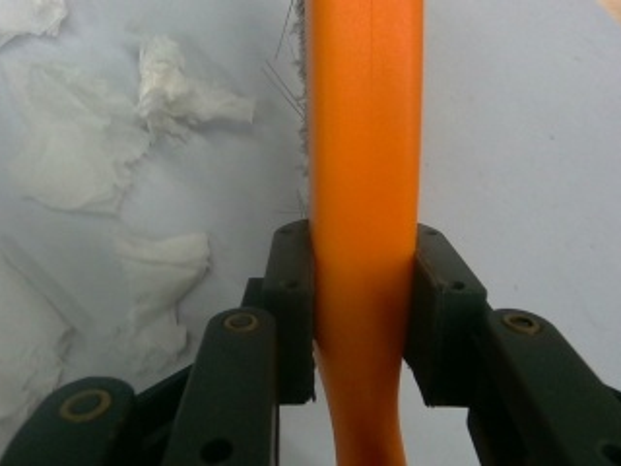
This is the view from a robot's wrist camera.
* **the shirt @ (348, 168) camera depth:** Not in this picture
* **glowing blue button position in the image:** No glowing blue button visible
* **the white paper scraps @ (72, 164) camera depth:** 15.6 centimetres
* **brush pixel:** (363, 136)
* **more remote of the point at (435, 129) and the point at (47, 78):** The point at (435, 129)
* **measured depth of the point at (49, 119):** 15.6 centimetres
